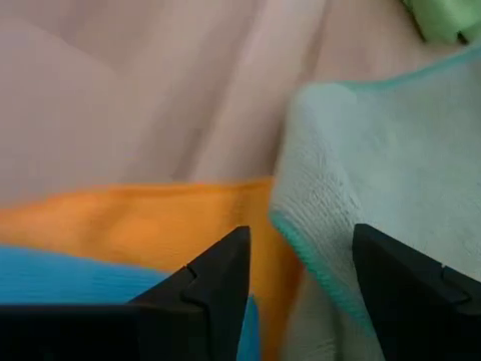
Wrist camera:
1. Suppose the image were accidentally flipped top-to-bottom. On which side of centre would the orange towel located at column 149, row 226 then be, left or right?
left
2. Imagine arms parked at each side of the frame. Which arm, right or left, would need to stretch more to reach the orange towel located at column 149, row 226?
right
